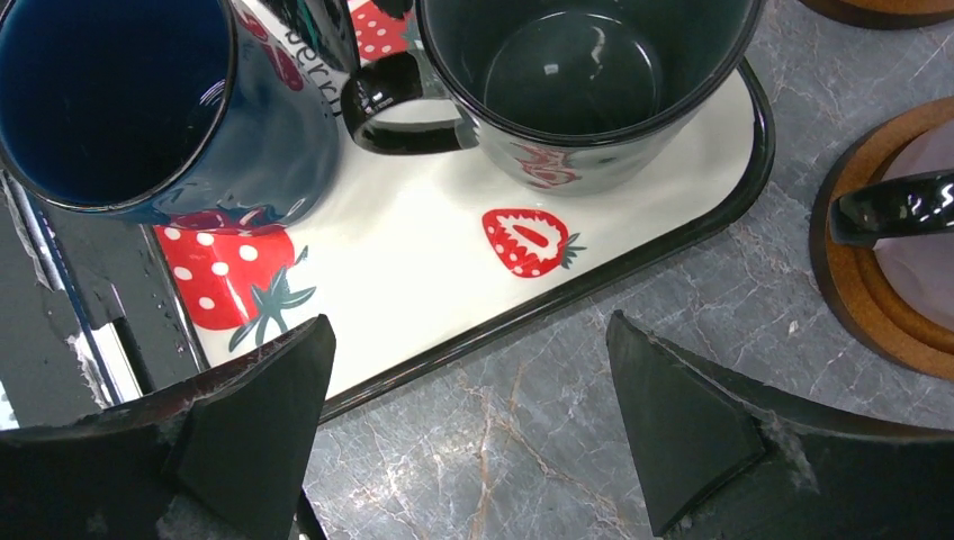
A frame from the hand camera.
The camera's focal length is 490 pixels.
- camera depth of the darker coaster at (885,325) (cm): 18.2
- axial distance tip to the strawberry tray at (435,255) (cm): 6.1
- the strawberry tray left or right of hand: left
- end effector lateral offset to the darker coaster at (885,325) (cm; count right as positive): 15.7
